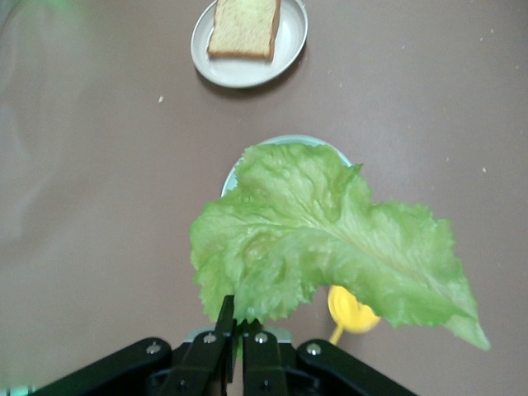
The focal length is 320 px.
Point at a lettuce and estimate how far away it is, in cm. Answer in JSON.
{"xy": [299, 227], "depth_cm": 16.2}
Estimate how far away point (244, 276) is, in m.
0.15
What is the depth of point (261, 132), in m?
0.50
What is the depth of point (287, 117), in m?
0.50
